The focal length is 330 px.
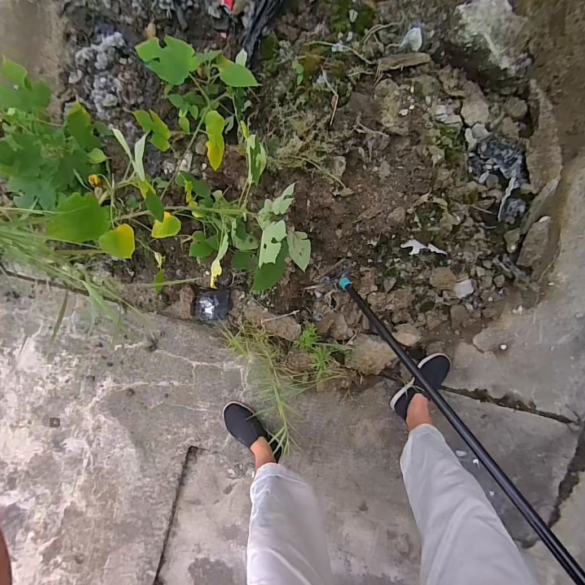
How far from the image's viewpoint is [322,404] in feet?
3.52

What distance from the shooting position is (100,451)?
1.07 m

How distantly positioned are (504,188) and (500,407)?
2.320 feet

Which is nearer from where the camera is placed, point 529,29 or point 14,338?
point 529,29

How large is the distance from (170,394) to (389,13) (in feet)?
4.26

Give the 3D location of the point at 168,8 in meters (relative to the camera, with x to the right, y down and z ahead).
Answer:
(-0.322, -0.734, 0.872)

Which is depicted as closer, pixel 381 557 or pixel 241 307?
pixel 241 307

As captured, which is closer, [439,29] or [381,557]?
[439,29]

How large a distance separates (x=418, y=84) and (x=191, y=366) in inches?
39.80

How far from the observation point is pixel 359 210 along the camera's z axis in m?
0.83

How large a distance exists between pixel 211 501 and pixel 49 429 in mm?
581

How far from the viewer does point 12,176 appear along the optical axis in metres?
0.82

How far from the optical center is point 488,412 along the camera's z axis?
1.11 m

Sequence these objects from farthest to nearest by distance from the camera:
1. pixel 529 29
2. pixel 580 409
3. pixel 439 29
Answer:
pixel 580 409, pixel 439 29, pixel 529 29

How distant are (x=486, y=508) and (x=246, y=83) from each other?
0.96m

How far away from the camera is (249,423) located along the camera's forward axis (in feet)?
3.42

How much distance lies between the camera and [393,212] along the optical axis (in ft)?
2.67

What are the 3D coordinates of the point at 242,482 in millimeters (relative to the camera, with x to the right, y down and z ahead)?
(-171, 654, 1131)

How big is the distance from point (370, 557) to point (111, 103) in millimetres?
1670

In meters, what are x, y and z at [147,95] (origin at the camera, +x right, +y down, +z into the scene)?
(-0.379, -0.514, 0.876)

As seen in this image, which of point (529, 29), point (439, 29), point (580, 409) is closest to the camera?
point (529, 29)

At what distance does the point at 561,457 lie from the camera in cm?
116.5

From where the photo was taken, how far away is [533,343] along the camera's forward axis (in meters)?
1.07
